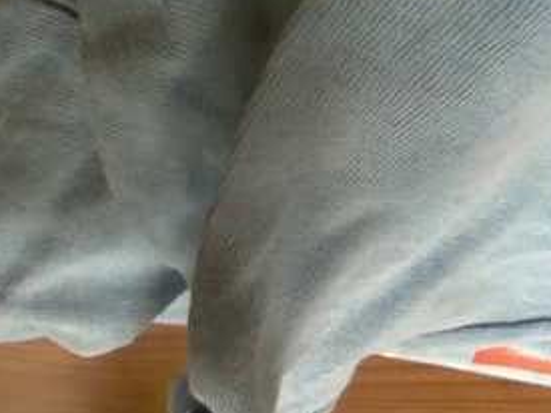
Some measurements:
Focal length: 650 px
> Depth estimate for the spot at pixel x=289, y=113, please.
10.5 centimeters
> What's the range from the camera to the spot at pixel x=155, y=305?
16.2 centimeters
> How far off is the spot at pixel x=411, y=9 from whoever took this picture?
9.7 centimeters
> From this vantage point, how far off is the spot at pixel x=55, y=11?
11.3 centimeters
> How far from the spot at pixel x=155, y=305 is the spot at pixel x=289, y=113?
7.7 centimeters
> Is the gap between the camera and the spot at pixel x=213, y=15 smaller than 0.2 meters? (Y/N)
Y
